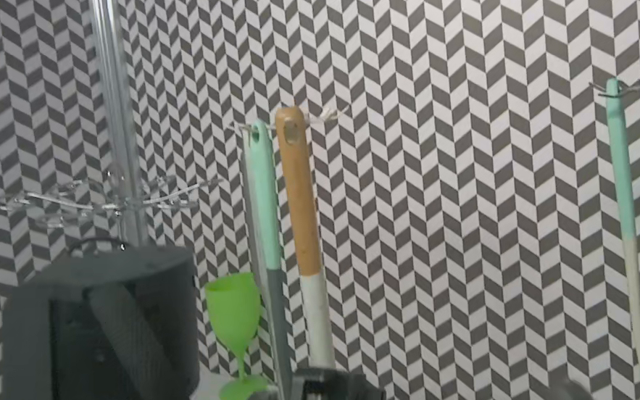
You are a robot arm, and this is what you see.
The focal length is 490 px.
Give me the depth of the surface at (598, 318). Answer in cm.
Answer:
54.7
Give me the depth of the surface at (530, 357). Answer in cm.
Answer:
59.7
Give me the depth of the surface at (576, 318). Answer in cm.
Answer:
56.0
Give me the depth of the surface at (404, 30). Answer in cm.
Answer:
58.8
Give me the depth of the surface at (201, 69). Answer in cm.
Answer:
77.5
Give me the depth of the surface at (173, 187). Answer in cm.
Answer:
86.1
